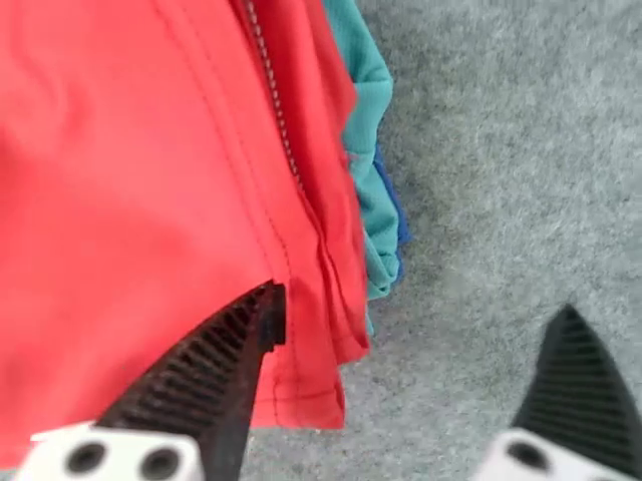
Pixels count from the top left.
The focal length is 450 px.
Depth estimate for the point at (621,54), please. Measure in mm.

178 millimeters

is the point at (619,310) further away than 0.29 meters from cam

no

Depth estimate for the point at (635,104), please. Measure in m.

0.183 meters

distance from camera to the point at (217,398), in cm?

9.0 centimeters

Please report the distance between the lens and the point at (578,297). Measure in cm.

20.3 centimeters

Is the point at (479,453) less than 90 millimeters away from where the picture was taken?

no

